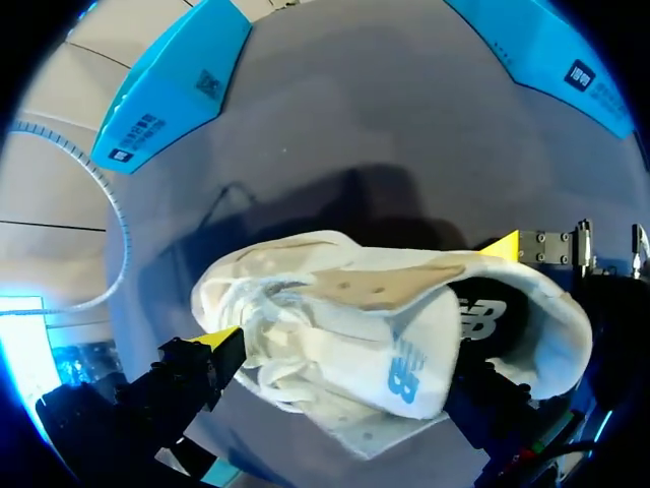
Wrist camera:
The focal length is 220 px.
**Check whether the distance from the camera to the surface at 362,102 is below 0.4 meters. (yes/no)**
Yes

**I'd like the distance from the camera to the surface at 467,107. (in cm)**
Depth: 14.5 centimeters.

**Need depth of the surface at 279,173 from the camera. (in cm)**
20.6 centimeters from the camera.

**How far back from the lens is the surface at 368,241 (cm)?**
Around 17.8 centimeters.

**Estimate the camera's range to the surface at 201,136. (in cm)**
I'd estimate 25.3 centimeters.

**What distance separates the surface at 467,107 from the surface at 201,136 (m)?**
Looks like 0.347 meters.

